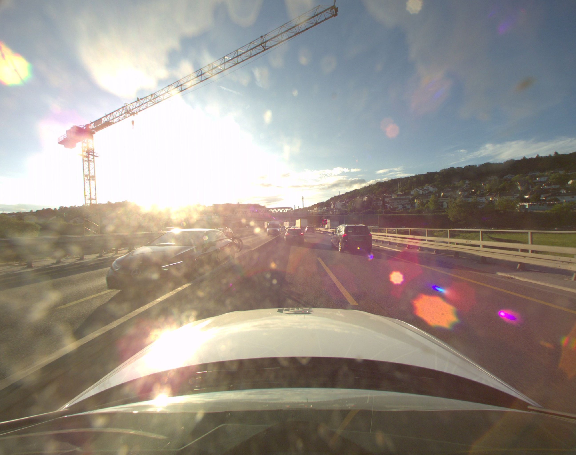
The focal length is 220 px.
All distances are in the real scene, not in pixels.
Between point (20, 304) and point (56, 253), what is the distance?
6.24 m

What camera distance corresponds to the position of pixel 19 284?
5989 mm

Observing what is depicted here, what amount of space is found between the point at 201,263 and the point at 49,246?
311 inches

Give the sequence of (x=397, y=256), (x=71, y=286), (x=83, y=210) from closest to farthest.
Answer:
(x=71, y=286) < (x=397, y=256) < (x=83, y=210)

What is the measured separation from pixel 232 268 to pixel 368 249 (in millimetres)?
8708

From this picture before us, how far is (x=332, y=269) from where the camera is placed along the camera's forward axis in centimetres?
772

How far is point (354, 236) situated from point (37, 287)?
457 inches

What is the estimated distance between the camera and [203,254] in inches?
237

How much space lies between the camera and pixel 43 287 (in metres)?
5.69

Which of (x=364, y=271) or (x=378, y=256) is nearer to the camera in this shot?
(x=364, y=271)

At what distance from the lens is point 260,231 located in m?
54.4

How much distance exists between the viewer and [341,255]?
11454 millimetres

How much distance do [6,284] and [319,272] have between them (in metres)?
8.93

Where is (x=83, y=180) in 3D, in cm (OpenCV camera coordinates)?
(-4988, -1074, 5147)

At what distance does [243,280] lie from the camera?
638cm

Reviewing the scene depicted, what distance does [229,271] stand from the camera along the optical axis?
565cm

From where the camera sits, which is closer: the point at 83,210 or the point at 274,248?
the point at 274,248

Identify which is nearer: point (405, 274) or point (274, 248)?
point (405, 274)

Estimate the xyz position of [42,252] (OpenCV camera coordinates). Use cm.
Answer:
(-990, 103, 854)

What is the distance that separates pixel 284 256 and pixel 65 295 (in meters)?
7.68

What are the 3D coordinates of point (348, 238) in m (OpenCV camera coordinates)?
(3.00, 0.66, 11.50)

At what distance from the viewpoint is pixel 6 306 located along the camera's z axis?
4300 millimetres

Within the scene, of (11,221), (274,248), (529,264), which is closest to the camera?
(529,264)
